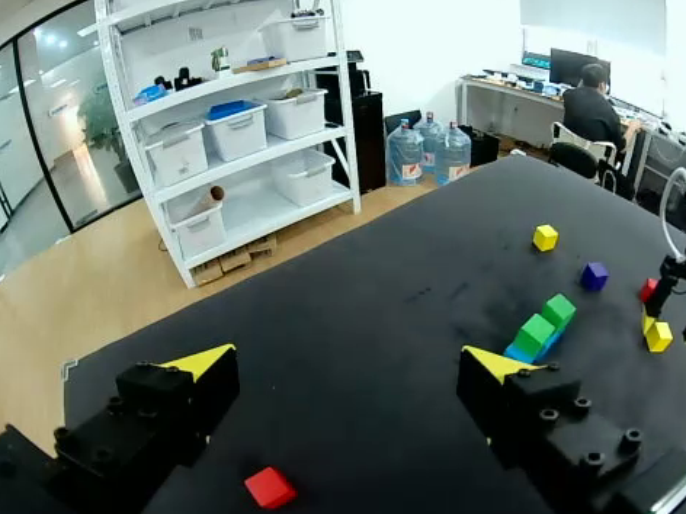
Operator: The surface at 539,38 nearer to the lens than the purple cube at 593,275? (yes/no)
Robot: No.
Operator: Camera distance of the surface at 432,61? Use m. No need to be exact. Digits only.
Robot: 2.3
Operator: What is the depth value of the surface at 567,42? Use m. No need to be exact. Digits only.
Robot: 1.9
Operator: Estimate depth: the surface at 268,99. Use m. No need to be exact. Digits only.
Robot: 1.5
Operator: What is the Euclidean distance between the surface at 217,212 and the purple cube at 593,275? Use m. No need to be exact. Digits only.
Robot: 1.5
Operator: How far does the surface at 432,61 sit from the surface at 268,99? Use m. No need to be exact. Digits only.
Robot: 1.7
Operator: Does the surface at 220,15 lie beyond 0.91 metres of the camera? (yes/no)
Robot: Yes.
